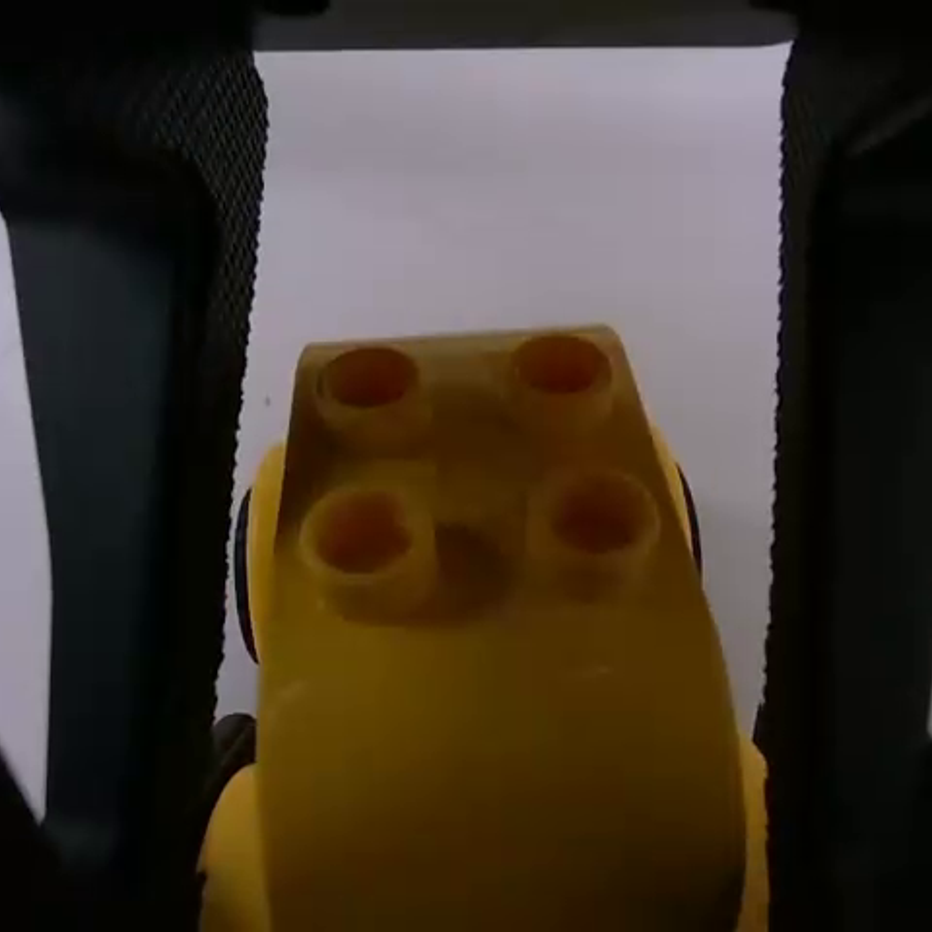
tool tip to the yellow car seen at (498, 721), distance please
[a] 4.0 cm [b] 1.0 cm [c] 2.0 cm
a
